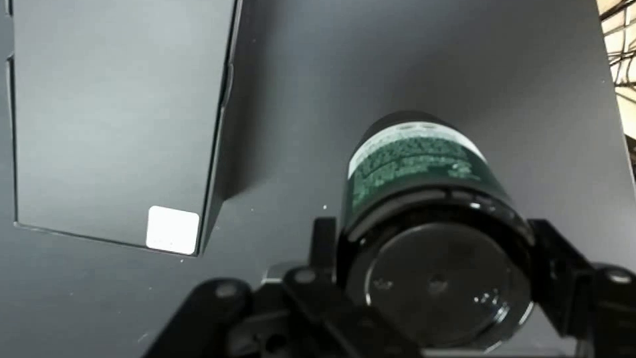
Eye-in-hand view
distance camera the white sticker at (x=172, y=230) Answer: 27.6 cm
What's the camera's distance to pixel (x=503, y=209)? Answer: 14.4 cm
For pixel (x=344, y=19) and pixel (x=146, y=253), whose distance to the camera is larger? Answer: pixel (x=146, y=253)
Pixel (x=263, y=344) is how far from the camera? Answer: 11.5 cm
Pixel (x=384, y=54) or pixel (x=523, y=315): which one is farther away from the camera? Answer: pixel (x=384, y=54)
